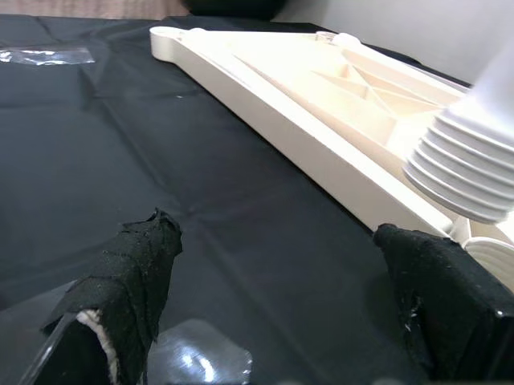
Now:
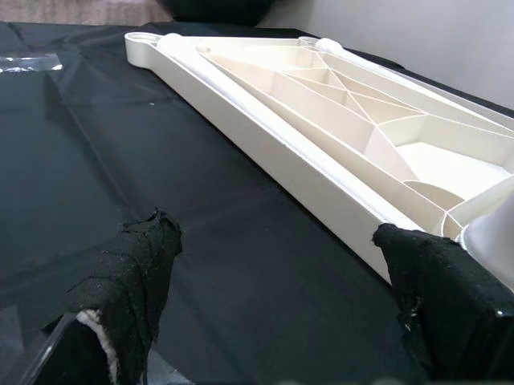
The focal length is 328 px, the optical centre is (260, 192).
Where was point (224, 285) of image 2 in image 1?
[262, 267]
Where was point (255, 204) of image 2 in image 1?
[285, 193]
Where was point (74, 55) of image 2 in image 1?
[103, 49]
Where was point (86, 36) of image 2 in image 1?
[110, 30]
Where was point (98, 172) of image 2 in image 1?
[137, 161]
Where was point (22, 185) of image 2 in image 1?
[70, 172]
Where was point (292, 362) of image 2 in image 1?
[330, 336]
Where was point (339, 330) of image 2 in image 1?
[370, 309]
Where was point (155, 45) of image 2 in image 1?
[180, 39]
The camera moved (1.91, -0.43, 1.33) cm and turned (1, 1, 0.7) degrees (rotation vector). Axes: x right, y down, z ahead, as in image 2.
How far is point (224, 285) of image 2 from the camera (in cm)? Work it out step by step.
In image 1: (262, 267)
Lens distortion: small
Corrected for the turn = (262, 267) rotated by (-1, -1, -0.7) degrees = (257, 273)
Parallax in x = 257 - 224 = 33 px
Pixels from centre = 257 - 260 = -3 px
Depth = (focal length * move right - pixels from centre * move ahead) / parallax = (328 * 1.91 - (-3) * 1.33) / 33 = (626.48 - (-3.99)) / 33 = 630.47 / 33 = 19.1 cm
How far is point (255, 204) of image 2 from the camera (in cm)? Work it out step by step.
In image 1: (285, 193)
Lens distortion: small
Corrected for the turn = (285, 193) rotated by (-1, -1, -0.7) degrees = (279, 198)
Parallax in x = 279 - 255 = 24 px
Pixels from centre = 279 - 260 = 19 px
Depth = (focal length * move right - pixels from centre * move ahead) / parallax = (328 * 1.91 - 19 * 1.33) / 24 = (626.48 - 25.27) / 24 = 601.21 / 24 = 25.1 cm
